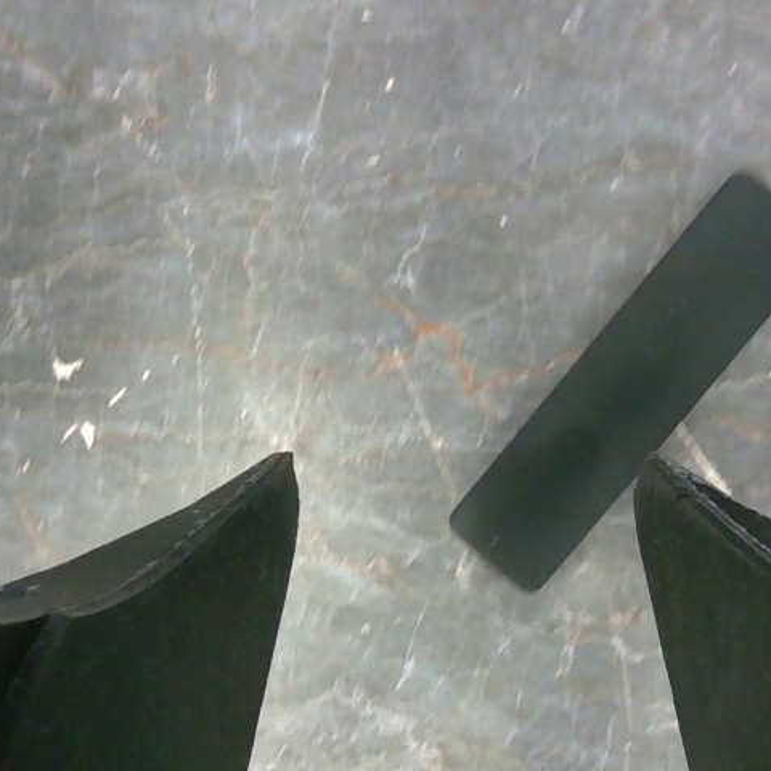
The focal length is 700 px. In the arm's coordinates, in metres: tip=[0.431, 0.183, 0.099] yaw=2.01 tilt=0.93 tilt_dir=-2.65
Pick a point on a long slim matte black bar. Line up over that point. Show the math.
Long slim matte black bar: pixel (705, 297)
Where the gripper would land: (488, 447)
Error right in the picture: about 0.071 m
Error up in the picture: about 0.047 m
Picture right, in the arm's axes = (cos(yaw), sin(yaw)) = (cos(2.01), sin(2.01)) = (-0.425, 0.905)
Picture up, in the arm's axes = (-sin(yaw), cos(yaw)) = (-0.905, -0.425)
Move = error right * picture right + error up * picture up = 0.071 * (-0.425, 0.905) + 0.047 * (-0.905, -0.425) = (-0.073, 0.044) m
Goal = tip + move = (0.431, 0.183) + (-0.073, 0.044) = (0.358, 0.227) m
Distance to move = sqrt((-0.073)^2 + 0.044^2) = 0.085 m
Already lined up (within 0.02 m)? 0.085 >= 0.02, so no
